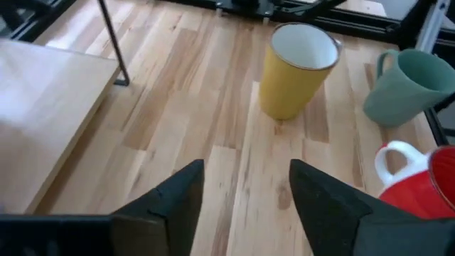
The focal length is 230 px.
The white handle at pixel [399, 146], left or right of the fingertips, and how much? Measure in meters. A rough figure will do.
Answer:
The left/right displacement of the white handle at pixel [399, 146] relative to the tool tip is 0.19 m right.
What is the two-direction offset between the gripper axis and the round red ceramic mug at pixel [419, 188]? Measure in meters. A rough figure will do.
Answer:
To line the gripper up with the round red ceramic mug at pixel [419, 188] in its own frame, it should move 0.18 m right and 0.08 m down.
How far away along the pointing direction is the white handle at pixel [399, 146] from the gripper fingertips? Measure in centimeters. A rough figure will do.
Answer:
In the gripper's forward direction, the gap from the tips to the white handle at pixel [399, 146] measures 14 cm.
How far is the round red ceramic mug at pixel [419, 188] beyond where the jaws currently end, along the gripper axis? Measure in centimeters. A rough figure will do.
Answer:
The forward offset of the round red ceramic mug at pixel [419, 188] from the gripper's fingertips along the gripper's axis is 10 cm.
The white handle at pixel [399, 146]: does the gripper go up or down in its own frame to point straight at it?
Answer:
In the end effector's frame, the vertical direction toward the white handle at pixel [399, 146] is down.
